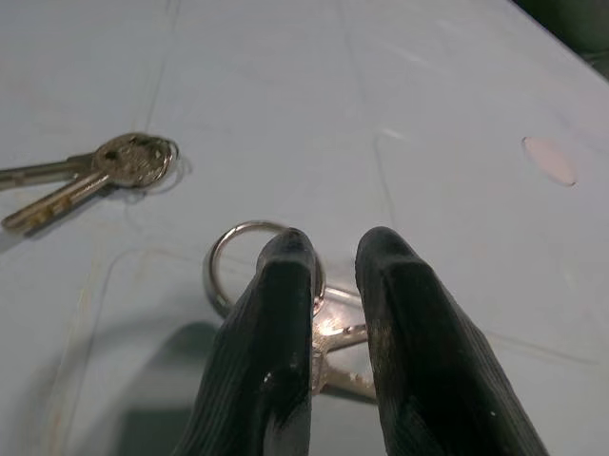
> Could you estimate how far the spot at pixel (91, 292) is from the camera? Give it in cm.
11.0 centimeters.
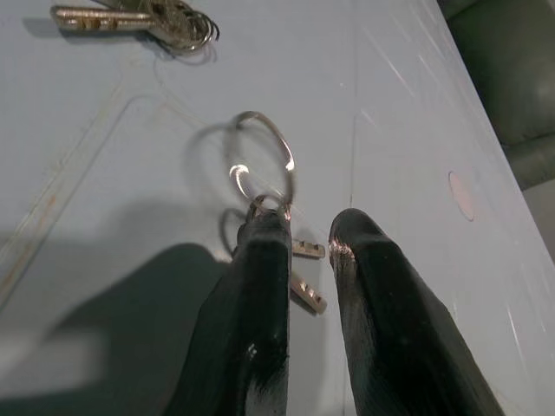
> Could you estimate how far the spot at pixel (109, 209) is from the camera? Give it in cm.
10.0 centimeters.
